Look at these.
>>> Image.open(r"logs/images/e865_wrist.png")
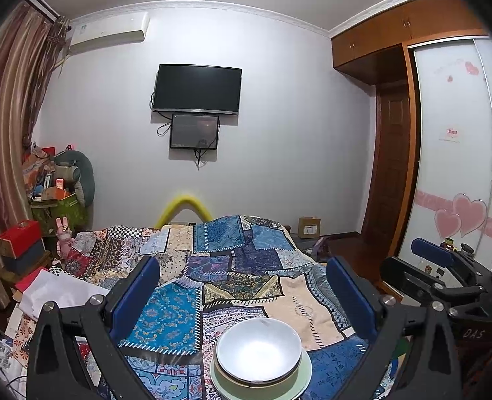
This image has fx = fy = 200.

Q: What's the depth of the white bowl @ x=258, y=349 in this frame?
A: 0.31 m.
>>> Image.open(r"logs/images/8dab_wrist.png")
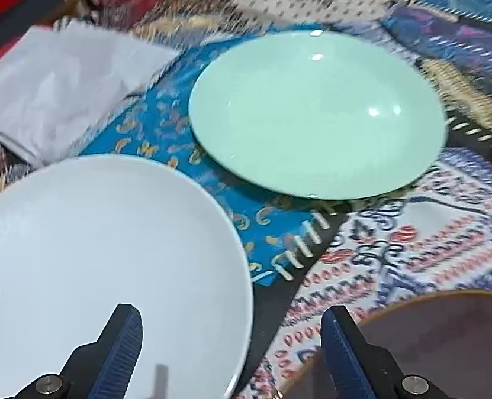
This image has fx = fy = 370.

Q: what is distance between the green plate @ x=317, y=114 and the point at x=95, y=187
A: 0.16 m.
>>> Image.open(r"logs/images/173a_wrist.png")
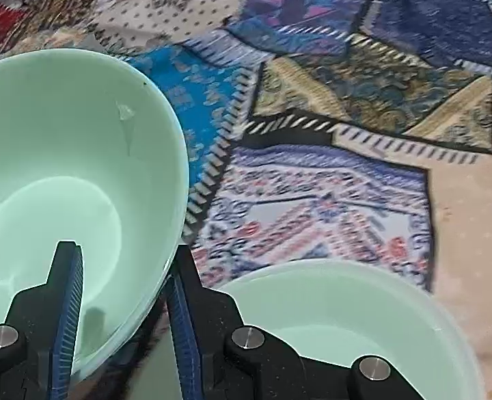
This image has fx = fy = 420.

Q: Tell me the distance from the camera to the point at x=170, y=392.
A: 0.21 m.
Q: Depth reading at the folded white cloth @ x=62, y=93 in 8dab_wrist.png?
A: 0.56 m.
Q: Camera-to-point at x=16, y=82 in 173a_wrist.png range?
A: 0.15 m.
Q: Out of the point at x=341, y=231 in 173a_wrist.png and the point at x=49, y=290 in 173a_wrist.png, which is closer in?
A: The point at x=49, y=290 in 173a_wrist.png.
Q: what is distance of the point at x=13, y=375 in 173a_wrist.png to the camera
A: 0.06 m.
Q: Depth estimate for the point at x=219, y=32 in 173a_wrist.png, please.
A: 0.44 m.
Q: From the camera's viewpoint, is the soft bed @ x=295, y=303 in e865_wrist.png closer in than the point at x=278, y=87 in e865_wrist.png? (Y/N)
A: Y.
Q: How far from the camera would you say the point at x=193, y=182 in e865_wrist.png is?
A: 1.73 m.
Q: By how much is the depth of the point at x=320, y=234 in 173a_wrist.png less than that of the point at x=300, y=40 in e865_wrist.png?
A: 1.34 m.
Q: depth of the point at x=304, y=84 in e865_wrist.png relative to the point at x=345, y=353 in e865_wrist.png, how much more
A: 1.45 m.
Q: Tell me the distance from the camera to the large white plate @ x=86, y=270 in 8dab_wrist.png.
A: 0.19 m.
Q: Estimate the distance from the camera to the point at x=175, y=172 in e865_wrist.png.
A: 1.67 m.
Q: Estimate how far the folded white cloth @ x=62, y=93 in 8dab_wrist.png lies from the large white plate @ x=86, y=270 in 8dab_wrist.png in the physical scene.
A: 0.49 m.
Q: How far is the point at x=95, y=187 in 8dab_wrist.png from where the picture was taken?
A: 0.21 m.
